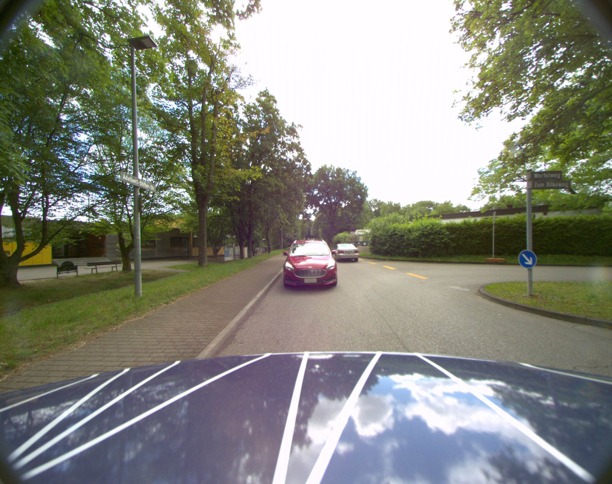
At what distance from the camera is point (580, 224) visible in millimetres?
11923

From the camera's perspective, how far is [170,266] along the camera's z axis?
2083cm

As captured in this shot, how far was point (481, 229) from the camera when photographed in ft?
45.5

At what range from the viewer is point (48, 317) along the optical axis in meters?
4.39

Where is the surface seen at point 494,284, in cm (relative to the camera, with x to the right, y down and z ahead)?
(663, 141, 761)

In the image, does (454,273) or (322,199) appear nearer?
(454,273)

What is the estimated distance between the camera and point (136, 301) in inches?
199

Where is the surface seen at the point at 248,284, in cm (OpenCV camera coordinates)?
(-219, 150, 811)

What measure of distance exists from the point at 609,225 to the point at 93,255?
40.4 metres

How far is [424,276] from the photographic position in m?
9.50

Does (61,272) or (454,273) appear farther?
(61,272)

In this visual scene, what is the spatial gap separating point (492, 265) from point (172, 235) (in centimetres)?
3284

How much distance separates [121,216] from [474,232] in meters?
23.8

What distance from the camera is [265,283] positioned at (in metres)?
8.35

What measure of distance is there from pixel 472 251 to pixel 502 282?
7.21 m

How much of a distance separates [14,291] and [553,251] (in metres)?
28.0

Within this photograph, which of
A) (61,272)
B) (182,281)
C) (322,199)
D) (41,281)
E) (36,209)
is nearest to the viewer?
(182,281)

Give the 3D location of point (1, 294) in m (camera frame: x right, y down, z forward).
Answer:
(-13.33, 2.19, 9.36)

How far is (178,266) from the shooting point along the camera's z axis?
21.1m

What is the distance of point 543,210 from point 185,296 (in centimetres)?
2738

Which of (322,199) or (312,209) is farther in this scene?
(322,199)

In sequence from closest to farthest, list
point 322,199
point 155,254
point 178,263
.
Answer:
point 178,263 → point 155,254 → point 322,199

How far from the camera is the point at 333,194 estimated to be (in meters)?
48.1
